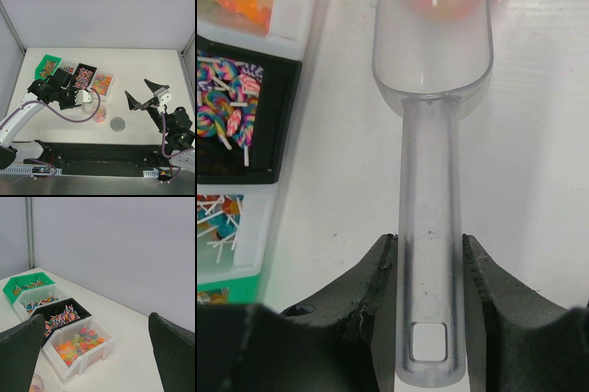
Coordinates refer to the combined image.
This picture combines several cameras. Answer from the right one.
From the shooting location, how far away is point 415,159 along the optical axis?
0.469ft

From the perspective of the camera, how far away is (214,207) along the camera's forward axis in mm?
400

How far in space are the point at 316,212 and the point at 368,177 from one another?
0.258 feet

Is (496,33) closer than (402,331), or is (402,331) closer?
(402,331)

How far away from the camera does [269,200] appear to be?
0.376m

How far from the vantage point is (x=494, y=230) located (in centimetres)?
33.9

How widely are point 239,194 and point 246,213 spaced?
22 millimetres

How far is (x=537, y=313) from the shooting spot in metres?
0.066

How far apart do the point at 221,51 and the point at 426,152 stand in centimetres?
21.2

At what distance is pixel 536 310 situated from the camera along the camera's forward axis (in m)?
0.069

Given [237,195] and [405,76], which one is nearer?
[405,76]

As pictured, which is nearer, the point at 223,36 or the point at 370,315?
the point at 370,315

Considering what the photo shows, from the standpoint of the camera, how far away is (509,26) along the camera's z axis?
26.7 centimetres

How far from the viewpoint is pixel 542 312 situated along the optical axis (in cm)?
6.7

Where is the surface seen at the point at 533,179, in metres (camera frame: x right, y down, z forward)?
(0.127, -0.015, 0.307)

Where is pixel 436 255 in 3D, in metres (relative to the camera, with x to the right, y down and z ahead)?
(0.016, 0.021, 0.127)

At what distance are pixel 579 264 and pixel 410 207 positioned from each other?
0.864 feet

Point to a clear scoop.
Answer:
(432, 122)
